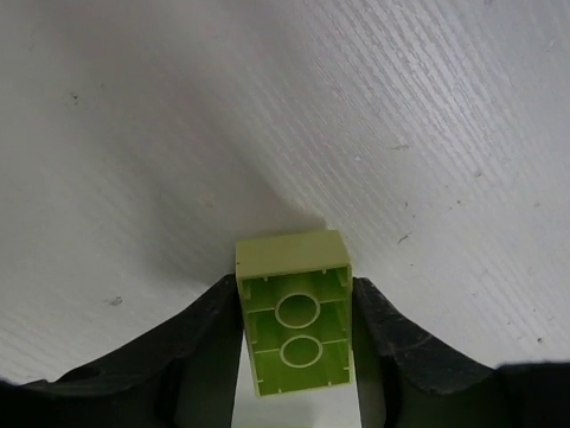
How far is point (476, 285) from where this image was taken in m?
0.164

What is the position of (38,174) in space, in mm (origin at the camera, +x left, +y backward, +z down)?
(65, -127, -10)

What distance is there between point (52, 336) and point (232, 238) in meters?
0.067

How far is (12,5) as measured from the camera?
0.361 ft

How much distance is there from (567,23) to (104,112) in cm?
12.8

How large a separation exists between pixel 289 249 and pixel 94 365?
0.066m

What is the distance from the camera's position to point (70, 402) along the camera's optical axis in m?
0.045

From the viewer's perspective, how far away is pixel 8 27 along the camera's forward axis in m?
0.112

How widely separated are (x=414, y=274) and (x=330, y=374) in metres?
0.045

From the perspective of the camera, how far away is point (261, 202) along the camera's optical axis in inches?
5.48

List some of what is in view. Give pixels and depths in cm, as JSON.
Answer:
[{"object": "pale yellow-green lego", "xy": [293, 315], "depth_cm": 13.4}]

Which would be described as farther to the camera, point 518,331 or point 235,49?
point 518,331

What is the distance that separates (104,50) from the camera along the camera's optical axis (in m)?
0.116

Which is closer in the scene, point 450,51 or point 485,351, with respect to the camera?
point 450,51

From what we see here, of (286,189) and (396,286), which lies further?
(396,286)

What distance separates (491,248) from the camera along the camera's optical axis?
15.8 cm

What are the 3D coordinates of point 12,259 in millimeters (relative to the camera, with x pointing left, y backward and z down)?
(78, -137, 13)

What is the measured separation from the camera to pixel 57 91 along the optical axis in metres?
0.119
